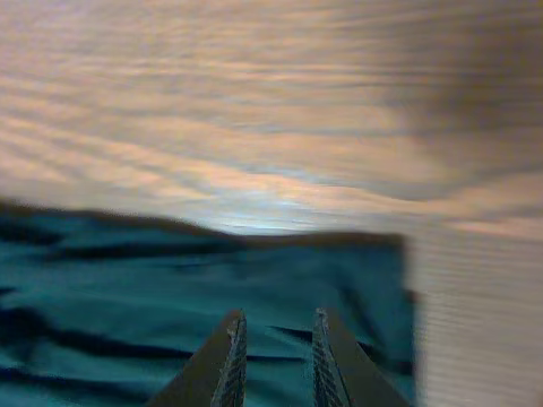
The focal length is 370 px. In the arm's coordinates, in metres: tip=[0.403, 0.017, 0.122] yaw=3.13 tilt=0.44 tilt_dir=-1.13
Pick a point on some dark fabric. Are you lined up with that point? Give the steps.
Dark fabric: pixel (75, 303)
Where the gripper would land: (325, 252)
Offset right in the image: about -0.181 m
Offset up in the image: about -0.045 m
Image right, in the arm's axes = (cos(yaw), sin(yaw)) = (cos(3.13), sin(3.13)) = (-1.000, 0.012)
Image up, in the arm's axes = (-sin(yaw), cos(yaw)) = (-0.012, -1.000)
Move = offset right * image right + offset up * image up = -0.181 * (-1.000, 0.012) + (-0.045) * (-0.012, -1.000) = (0.182, 0.043) m
Target = tip + move = (0.403, 0.017) + (0.182, 0.043) = (0.585, 0.060) m
Length of the move = sqrt(0.182^2 + 0.043^2) = 0.187 m
Lined up (within 0.02 m)? 0.187 >= 0.02, so no
